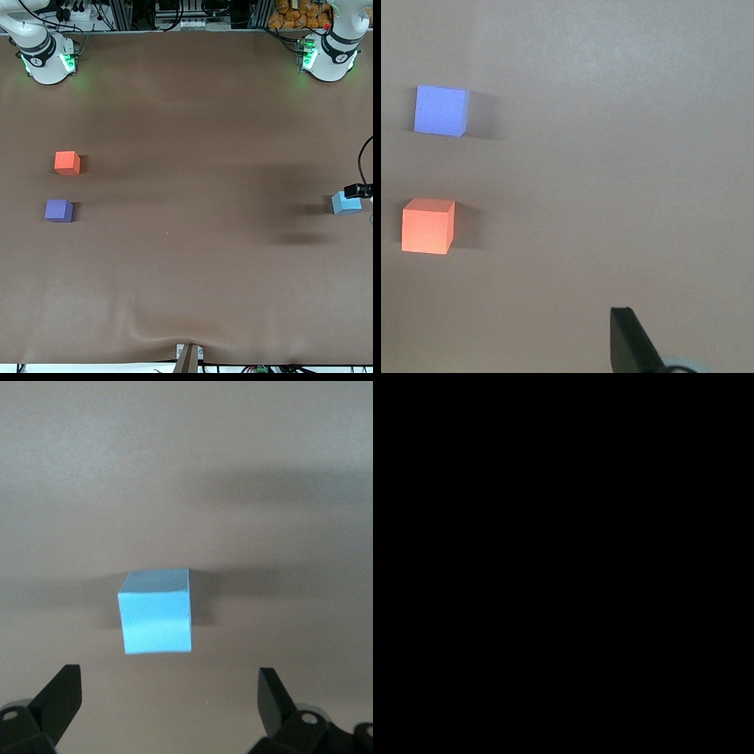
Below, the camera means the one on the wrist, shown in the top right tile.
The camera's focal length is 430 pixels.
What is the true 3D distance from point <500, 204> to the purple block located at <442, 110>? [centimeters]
16.9 cm
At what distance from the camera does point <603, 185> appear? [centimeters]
62.7 cm
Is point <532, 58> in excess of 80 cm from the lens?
Nope
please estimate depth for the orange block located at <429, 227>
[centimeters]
56.0 cm
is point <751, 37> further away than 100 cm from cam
Nope
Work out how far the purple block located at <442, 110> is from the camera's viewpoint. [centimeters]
51.9 cm
